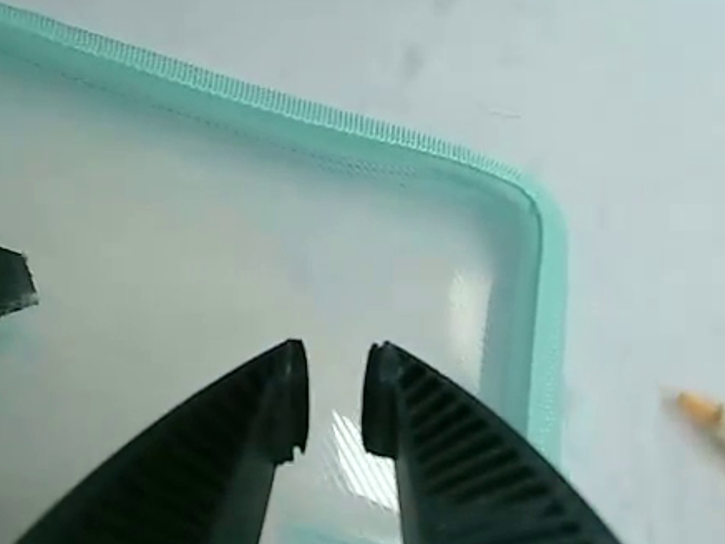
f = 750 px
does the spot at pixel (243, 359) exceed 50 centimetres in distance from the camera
no

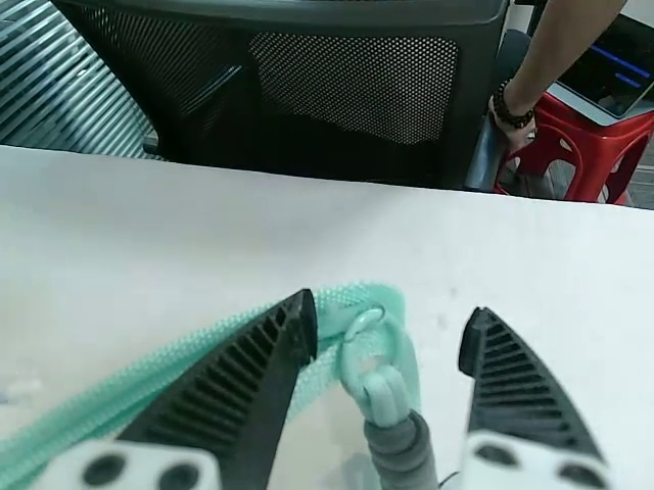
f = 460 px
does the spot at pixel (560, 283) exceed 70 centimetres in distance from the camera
no

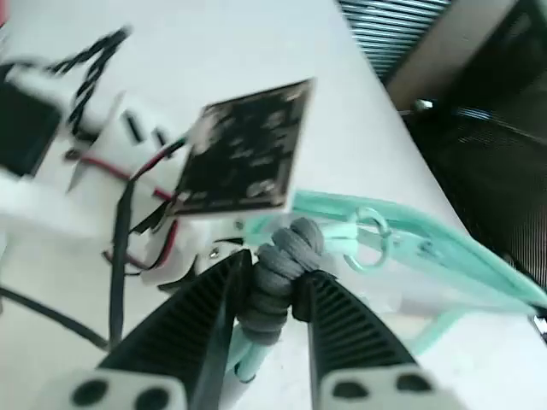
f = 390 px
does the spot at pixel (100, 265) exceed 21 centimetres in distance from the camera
yes

